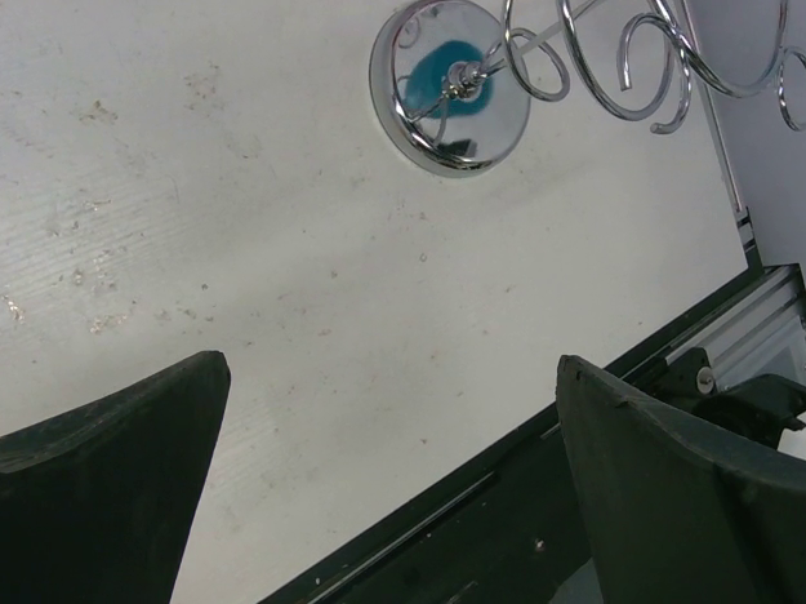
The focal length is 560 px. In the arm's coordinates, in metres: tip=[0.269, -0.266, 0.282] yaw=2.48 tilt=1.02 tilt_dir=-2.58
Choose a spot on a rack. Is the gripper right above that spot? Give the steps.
Rack: at (452, 106)
Going straight down, the gripper lands at: (220, 338)
Error right in the image ≈ 0.171 m
Error up in the image ≈ 0.187 m
Image right, in the arm's axes = (cos(yaw), sin(yaw)) = (cos(2.48), sin(2.48)) = (-0.789, 0.614)
Image up, in the arm's axes = (-sin(yaw), cos(yaw)) = (-0.614, -0.789)
Move = error right × image right + error up × image up = 0.171 × (-0.789, 0.614) + 0.187 × (-0.614, -0.789) = (-0.250, -0.043) m
New position = tip + move = (0.269, -0.266) + (-0.250, -0.043) = (0.019, -0.309) m
Length of the move = √((-0.250)² + (-0.043)²) = 0.254 m
Lined up (within 0.02 m)? 0.254 ≥ 0.02, so no
